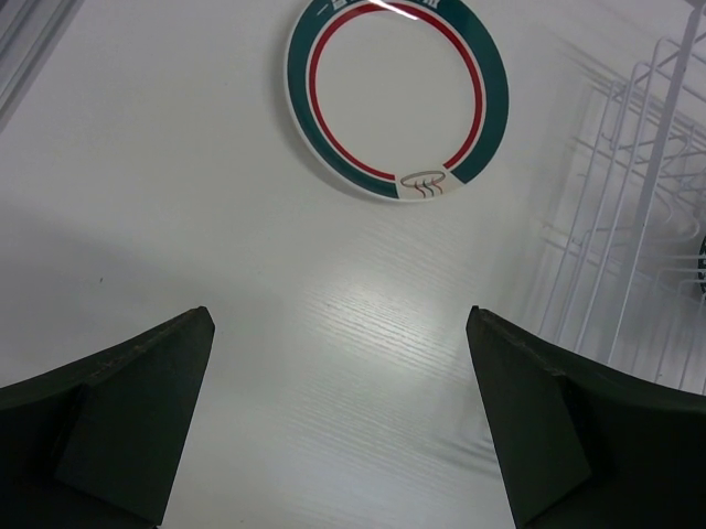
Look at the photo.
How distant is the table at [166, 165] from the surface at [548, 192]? 13.3 inches
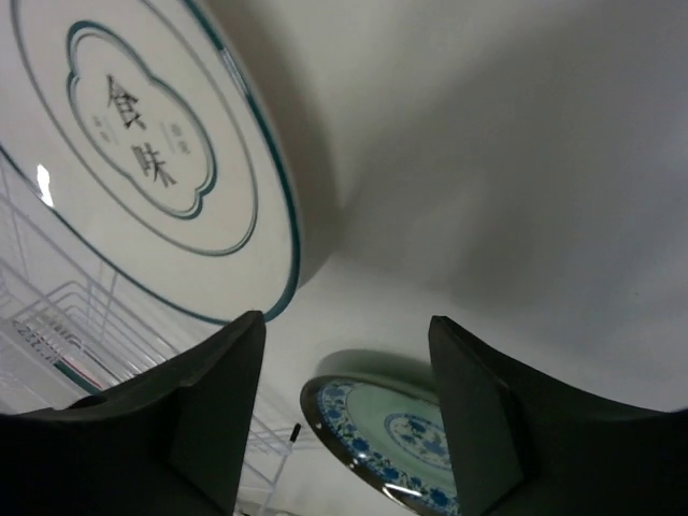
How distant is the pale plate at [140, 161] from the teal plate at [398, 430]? 8.0 inches
